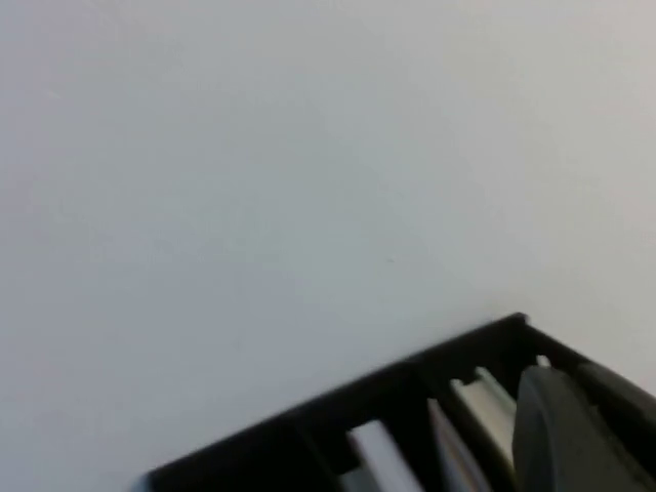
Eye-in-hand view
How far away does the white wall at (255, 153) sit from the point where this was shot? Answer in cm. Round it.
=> It's 32 centimeters away.
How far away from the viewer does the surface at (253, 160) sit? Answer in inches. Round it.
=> The camera is 12 inches from the surface at (253, 160).
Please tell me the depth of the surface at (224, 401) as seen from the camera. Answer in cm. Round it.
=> Approximately 33 centimeters.
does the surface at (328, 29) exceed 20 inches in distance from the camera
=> nope
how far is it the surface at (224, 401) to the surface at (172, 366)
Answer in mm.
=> It's about 37 millimeters.
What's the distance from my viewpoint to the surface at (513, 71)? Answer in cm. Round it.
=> 36 centimeters or so.
